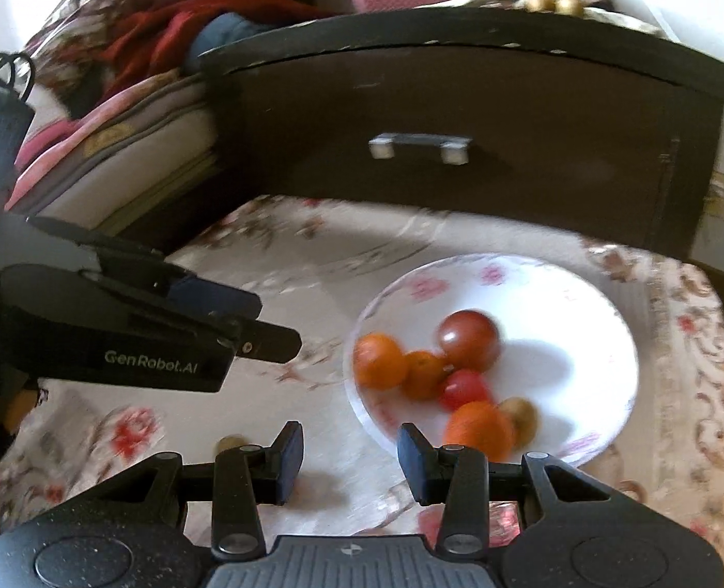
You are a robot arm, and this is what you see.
Prompt: Need depth of point (256, 525) from the camera. Tell me briefly.
Response: The camera is separated from point (256, 525) by 6 centimeters.

Prompt: How far into the scene is point (171, 166), counting from the camera? Tell me briefly.
Response: The distance between the lens and point (171, 166) is 43 centimeters.

Prompt: Order point (661, 304) and point (382, 194) by distance to the camera: which is closest? Tell me briefly.
Response: Of point (661, 304) and point (382, 194), the lower depth value goes to point (661, 304).

